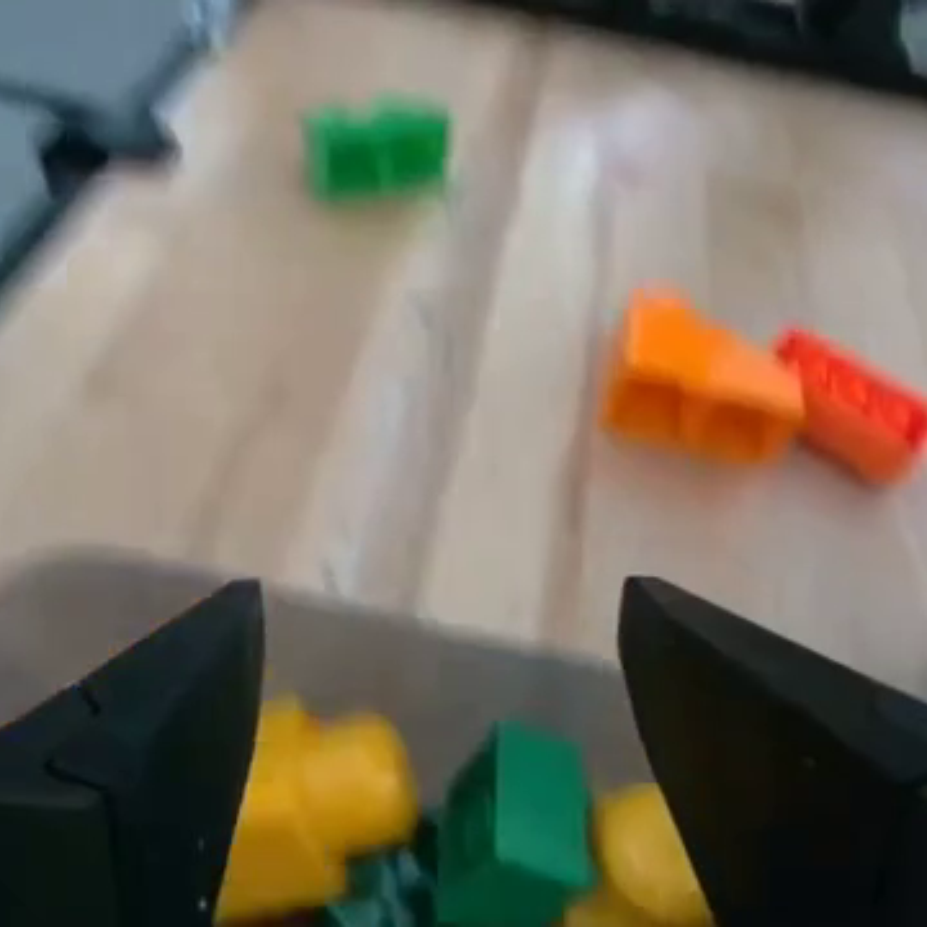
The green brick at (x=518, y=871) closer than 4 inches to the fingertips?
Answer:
yes
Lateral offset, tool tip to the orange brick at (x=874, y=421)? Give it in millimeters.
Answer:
Roughly 175 millimeters right for the orange brick at (x=874, y=421).
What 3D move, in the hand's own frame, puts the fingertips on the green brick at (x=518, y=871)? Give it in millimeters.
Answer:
Using the gripper's own axes, the move from the fingertips to the green brick at (x=518, y=871) is 19 millimeters right, 69 millimeters down and 23 millimeters forward.
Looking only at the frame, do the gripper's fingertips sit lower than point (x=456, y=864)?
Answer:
No.
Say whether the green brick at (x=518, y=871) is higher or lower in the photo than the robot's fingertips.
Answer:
In the photo, the green brick at (x=518, y=871) appears lower than the robot's fingertips.
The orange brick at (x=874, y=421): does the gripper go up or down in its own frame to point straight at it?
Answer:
In gripper coordinates, the vertical direction toward the orange brick at (x=874, y=421) is down.
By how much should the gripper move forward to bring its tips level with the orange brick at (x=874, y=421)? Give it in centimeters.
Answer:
Approx. 19.0 centimeters.
